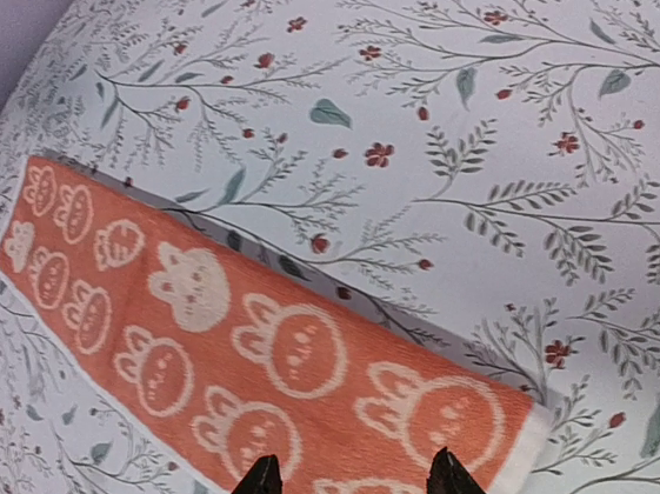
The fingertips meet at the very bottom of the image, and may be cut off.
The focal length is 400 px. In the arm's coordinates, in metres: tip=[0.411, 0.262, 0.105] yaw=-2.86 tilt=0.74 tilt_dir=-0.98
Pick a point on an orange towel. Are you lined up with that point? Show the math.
Orange towel: at (237, 364)
Going straight down, the gripper lands at: (404, 425)
Gap right in the picture: about -0.090 m
Gap up in the picture: about 0.030 m
Picture right, in the arm's axes = (cos(yaw), sin(yaw)) = (cos(-2.86), sin(-2.86)) = (-0.961, -0.278)
Picture up, in the arm's axes = (-sin(yaw), cos(yaw)) = (0.278, -0.961)
Move = gap right * picture right + gap up * picture up = -0.090 * (-0.961, -0.278) + 0.030 * (0.278, -0.961) = (0.095, -0.004) m
Goal = tip + move = (0.411, 0.262) + (0.095, -0.004) = (0.506, 0.258) m
Length of the move = sqrt(0.095^2 + (-0.004)^2) = 0.095 m
Lined up (within 0.02 m)? 0.095 >= 0.02, so no
